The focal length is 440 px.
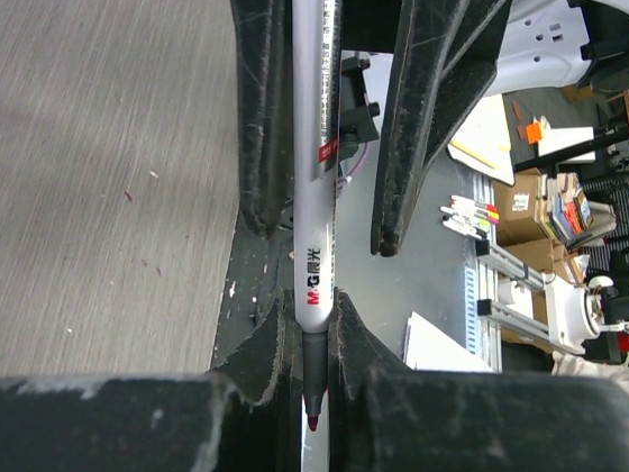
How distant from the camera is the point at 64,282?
352 millimetres

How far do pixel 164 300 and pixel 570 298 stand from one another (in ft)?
2.739

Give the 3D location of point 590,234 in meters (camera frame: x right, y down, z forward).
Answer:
(1.699, -0.010, 2.663)

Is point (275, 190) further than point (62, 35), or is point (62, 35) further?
point (62, 35)

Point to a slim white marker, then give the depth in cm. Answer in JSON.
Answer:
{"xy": [312, 252], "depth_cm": 10.8}

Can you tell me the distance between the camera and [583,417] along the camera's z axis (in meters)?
0.034

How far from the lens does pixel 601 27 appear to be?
1.148ft

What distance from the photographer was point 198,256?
1.439ft

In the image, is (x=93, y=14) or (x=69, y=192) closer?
(x=69, y=192)

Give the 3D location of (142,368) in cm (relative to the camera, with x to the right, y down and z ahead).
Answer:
(-14.8, 11.3, 37.8)

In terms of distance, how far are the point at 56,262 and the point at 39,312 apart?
41 mm

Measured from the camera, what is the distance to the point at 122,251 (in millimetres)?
390

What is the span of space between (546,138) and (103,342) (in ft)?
12.479

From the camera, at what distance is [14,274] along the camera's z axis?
330mm

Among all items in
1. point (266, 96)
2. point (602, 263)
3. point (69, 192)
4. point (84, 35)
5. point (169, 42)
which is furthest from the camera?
point (602, 263)

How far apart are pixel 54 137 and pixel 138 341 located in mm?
186

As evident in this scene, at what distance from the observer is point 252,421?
4.7cm

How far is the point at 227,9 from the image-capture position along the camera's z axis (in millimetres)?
540
